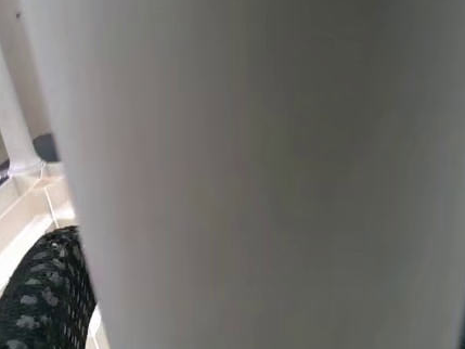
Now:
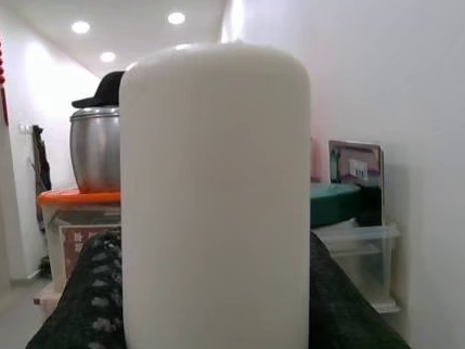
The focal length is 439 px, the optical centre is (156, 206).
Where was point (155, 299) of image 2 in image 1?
moved
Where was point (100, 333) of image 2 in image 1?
on the gripper
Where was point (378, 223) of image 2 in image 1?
out of view
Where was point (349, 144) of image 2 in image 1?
out of view
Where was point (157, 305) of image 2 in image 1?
moved
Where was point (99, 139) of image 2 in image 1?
out of view
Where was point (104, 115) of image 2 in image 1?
out of view
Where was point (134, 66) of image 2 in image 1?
moved
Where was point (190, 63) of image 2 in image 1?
moved
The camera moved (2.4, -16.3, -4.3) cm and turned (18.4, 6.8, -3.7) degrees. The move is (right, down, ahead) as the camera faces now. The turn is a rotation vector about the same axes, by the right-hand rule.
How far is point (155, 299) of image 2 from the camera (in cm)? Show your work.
Match in image 1: it moved, so can't triangulate
Estimated depth ≈ 6.1 cm
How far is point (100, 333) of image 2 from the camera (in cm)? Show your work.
Match in image 1: it moves with the camera, so can't triangulate
Estimated depth ≈ 6.3 cm
